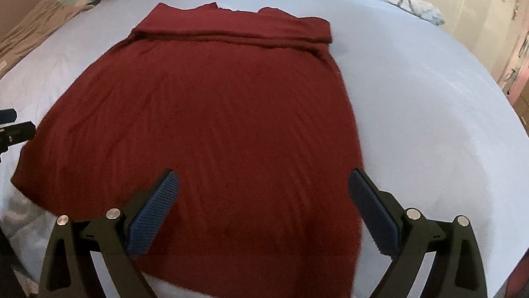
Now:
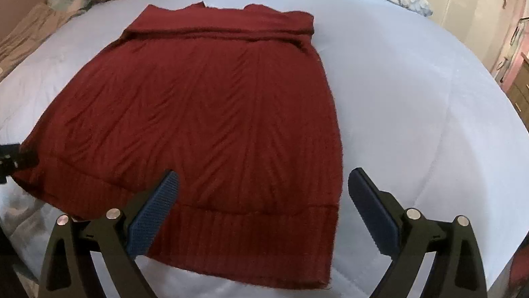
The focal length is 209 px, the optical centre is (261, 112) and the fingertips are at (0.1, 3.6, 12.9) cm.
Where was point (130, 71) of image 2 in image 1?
[138, 75]
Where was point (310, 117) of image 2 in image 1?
[329, 133]
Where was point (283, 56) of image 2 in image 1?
[301, 66]
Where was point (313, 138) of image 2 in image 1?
[332, 155]
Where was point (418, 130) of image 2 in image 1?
[434, 148]
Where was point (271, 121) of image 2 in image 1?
[289, 136]
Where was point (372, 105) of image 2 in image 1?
[390, 121]
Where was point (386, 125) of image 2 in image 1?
[405, 142]
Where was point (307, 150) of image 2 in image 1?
[326, 168]
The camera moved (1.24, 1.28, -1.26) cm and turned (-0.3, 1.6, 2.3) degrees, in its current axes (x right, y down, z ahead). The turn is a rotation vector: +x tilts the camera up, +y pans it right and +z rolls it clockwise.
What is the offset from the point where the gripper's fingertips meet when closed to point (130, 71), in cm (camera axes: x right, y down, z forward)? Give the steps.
Same point in image 1: (138, 75)
Lens distortion: too large to triangulate
Depth ≈ 26.4 cm
Right of the camera ≈ -19.7 cm
Down from the camera ≈ -6.1 cm
Offset = (right, down, depth) − fingertips = (-19.7, -6.1, 26.4) − (0.1, 3.6, 12.9) = (-19.8, -9.7, 13.5) cm
Between the fingers? no
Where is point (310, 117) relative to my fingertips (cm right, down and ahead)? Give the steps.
Same point in image 1: (329, 133)
Lens distortion: too large to triangulate
Depth ≈ 20.4 cm
Right of the camera ≈ 4.9 cm
Down from the camera ≈ 0.6 cm
Offset = (right, down, depth) − fingertips = (4.9, 0.6, 20.4) − (0.1, 3.6, 12.9) = (4.8, -3.0, 7.5) cm
Between the fingers? no
